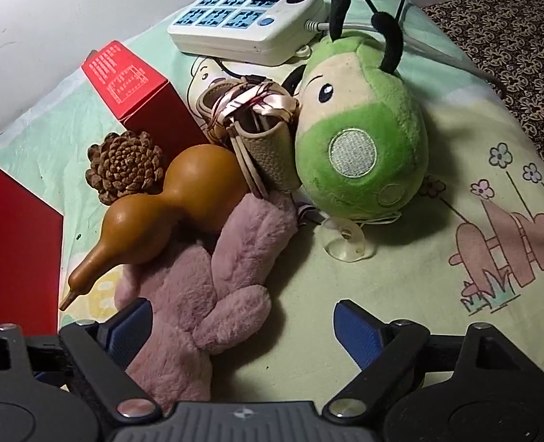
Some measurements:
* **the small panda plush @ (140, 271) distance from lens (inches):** Not in the image
* **brown gourd position in the image:** (169, 206)
* **true distance the small red carton @ (135, 91) to the spot at (143, 78) (inches):** 0.5
